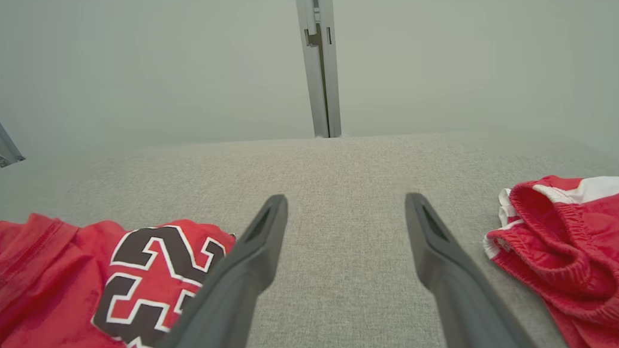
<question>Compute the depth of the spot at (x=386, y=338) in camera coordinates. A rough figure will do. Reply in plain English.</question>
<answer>Along the camera's viewing axis, the spot at (x=386, y=338) is 20 centimeters out.</answer>
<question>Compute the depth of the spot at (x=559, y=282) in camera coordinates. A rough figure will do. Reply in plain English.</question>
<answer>Along the camera's viewing axis, the spot at (x=559, y=282) is 18 centimeters out.</answer>
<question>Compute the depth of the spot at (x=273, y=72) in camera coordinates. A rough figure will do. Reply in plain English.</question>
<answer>Along the camera's viewing axis, the spot at (x=273, y=72) is 74 centimeters out.</answer>
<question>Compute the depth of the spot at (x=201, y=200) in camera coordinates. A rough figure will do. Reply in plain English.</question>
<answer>Along the camera's viewing axis, the spot at (x=201, y=200) is 36 centimeters out.</answer>
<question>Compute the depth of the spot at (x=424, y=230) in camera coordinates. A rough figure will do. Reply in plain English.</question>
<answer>Along the camera's viewing axis, the spot at (x=424, y=230) is 9 centimeters out.</answer>
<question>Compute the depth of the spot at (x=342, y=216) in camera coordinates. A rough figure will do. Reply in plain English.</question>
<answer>Along the camera's viewing axis, the spot at (x=342, y=216) is 30 centimeters out.</answer>
